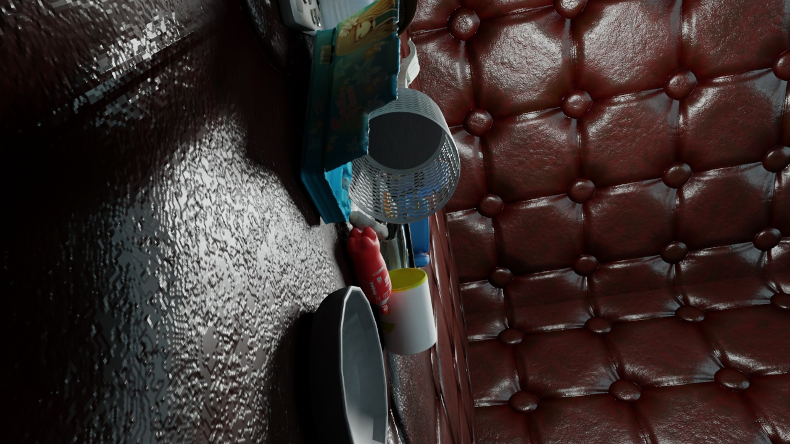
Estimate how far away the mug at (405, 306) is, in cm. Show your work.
Edges: (399, 268), (414, 354)
Actual span ≈ 13.0 cm
Apparent span = √((414 - 399)² + (354 - 268)²) = 87 px
Focal length ≈ 570 px
Depth = focal length × actual span / apparent span = 570 × 13.0 / 87 = 85.2 cm
